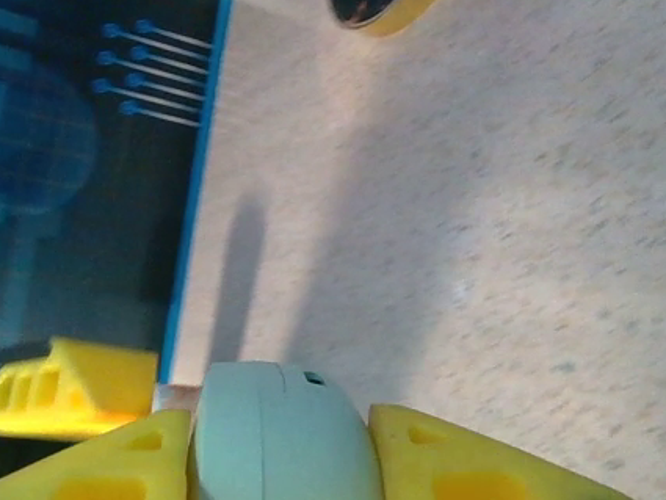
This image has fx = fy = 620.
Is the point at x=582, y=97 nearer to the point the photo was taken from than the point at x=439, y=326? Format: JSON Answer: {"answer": true}
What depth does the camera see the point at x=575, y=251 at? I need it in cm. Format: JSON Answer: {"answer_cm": 26.2}
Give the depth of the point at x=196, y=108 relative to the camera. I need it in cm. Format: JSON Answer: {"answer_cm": 79.7}
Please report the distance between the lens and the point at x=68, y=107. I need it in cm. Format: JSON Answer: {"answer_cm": 71.3}
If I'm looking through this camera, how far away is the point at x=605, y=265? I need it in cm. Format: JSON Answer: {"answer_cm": 25.0}
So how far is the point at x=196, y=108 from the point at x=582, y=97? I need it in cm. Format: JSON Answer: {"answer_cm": 61.3}
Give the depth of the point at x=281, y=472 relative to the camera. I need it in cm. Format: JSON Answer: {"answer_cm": 7.5}
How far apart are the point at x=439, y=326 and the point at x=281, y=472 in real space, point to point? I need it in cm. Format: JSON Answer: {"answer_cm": 25.9}
